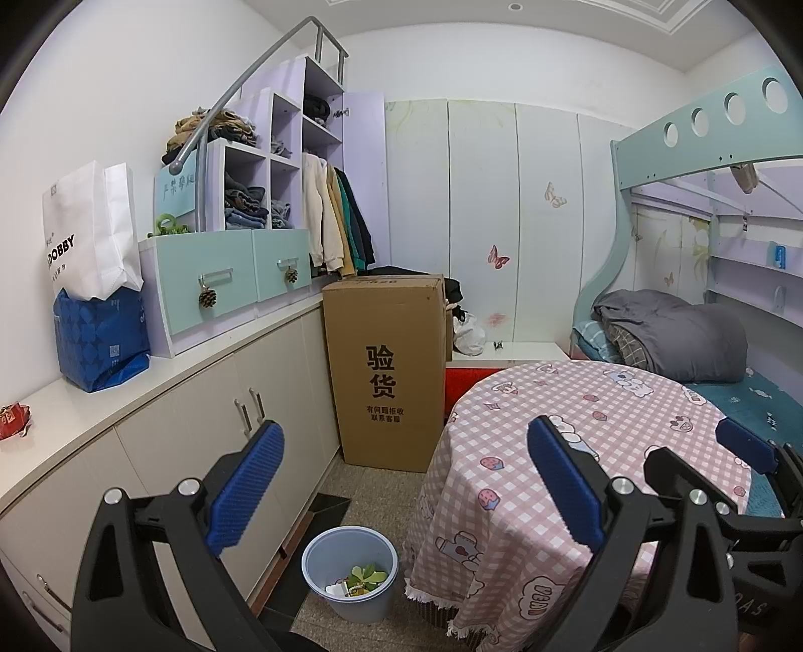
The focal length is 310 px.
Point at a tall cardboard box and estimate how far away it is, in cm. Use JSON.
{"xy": [386, 324], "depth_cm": 111.5}
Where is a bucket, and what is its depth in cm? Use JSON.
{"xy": [336, 551], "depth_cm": 71.0}
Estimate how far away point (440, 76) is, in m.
1.365
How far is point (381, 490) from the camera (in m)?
1.182
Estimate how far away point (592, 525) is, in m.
0.057
